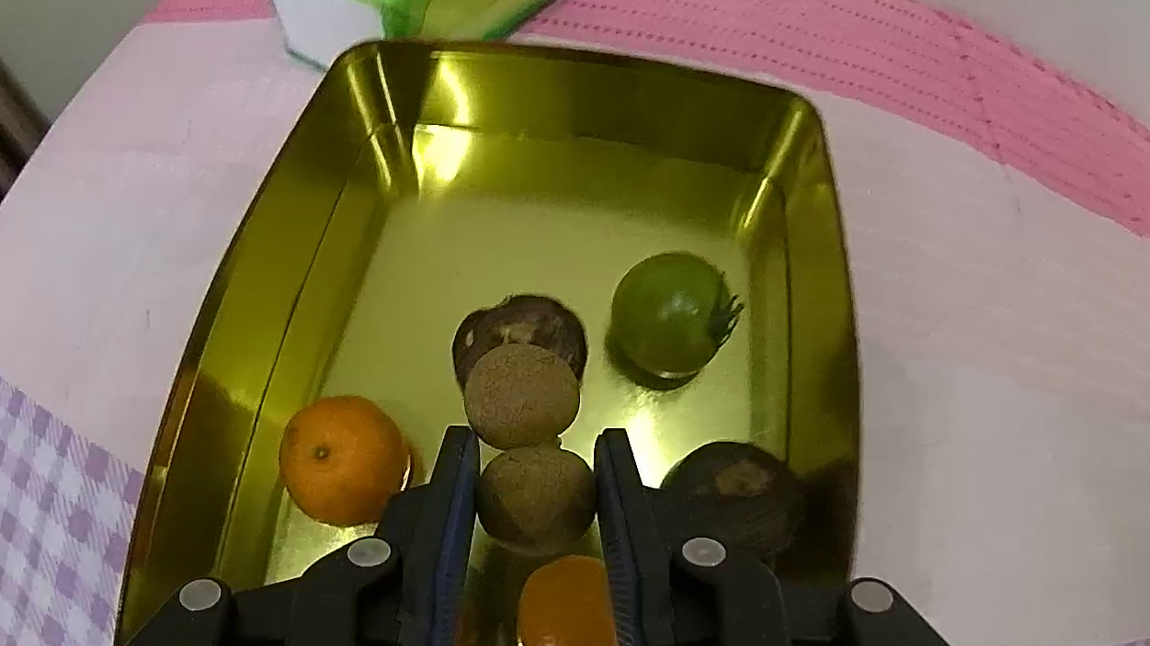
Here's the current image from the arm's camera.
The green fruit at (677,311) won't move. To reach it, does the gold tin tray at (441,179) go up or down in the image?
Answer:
down
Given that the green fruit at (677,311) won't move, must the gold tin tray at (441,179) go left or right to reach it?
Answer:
right
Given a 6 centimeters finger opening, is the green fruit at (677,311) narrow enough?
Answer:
yep
